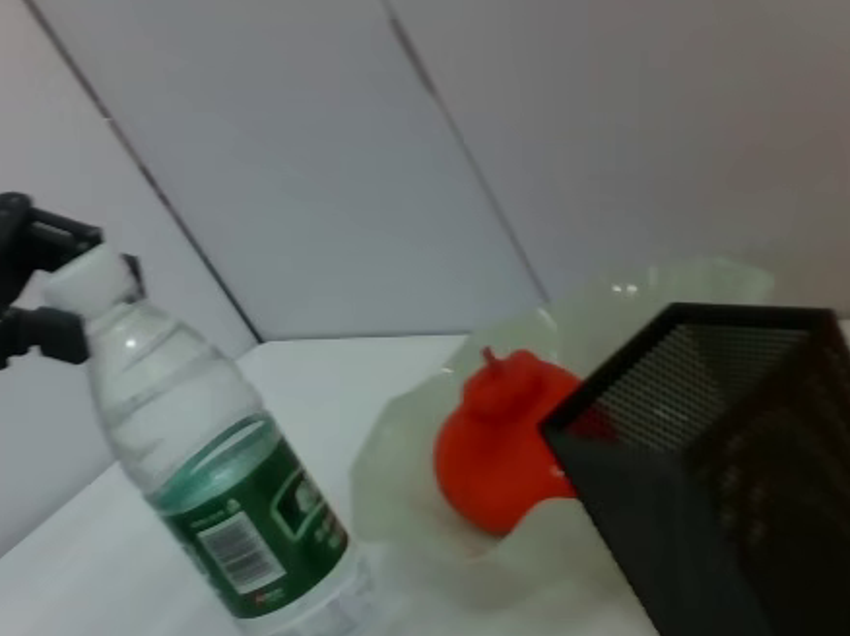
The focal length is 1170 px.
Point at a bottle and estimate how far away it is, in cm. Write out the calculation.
Position in the image: (195, 439)
Endpoints: (159, 515), (277, 429)
Size in the image = √((277 - 159)² + (515 - 429)²) = 146 px
Real size ≈ 6.0 cm
Distance from the camera = focal length × real size / size in the image = 1170 × 6.0 / 146 = 48.1 cm
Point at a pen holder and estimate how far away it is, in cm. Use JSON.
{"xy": [724, 452], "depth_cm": 34.7}
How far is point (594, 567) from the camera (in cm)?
51.1
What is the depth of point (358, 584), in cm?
52.6
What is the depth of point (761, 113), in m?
0.521
